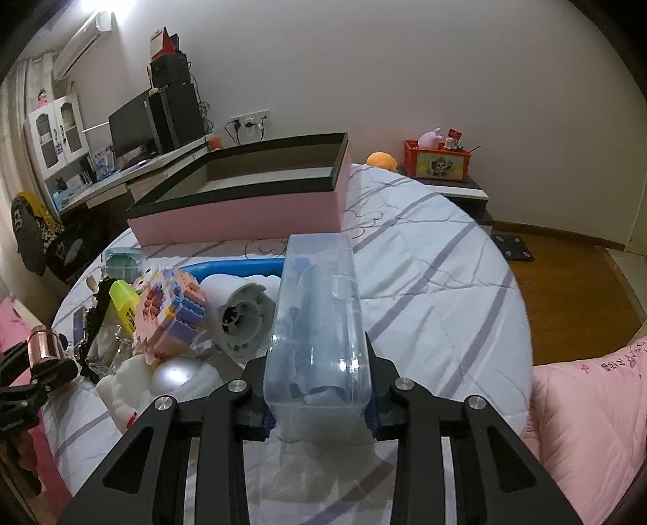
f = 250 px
Q1. camera to pixel <206, 237> distance pls
A1. 25.5 cm

Q2. Does pixel <224, 312> appear closer to the camera than pixel <356, 416> in this picture?
A2. No

Q3. Pixel <390, 292> or pixel <470, 189>: which one is nearer the camera?
A3. Pixel <390, 292>

Q4. For pixel <345, 185> and pixel <330, 224>, whose distance to the camera is larger?
A4. Pixel <345, 185>

